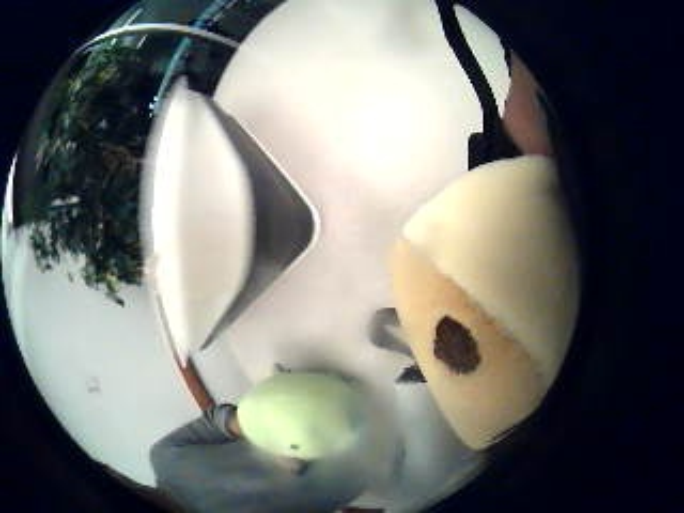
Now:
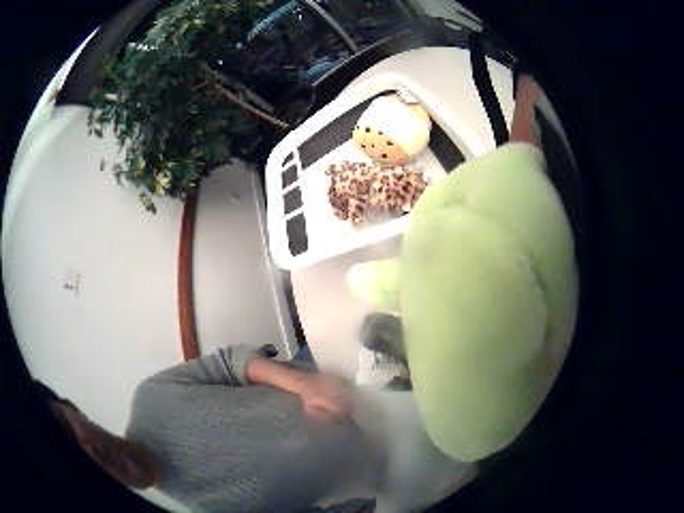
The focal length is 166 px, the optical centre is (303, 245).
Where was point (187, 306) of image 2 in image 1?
[188, 373]
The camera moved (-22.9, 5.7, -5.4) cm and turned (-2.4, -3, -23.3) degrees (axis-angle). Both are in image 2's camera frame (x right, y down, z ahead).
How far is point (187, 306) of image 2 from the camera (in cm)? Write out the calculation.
In image 1: (188, 373)
Lens distortion: too large to triangulate
Depth ≈ 86.4 cm
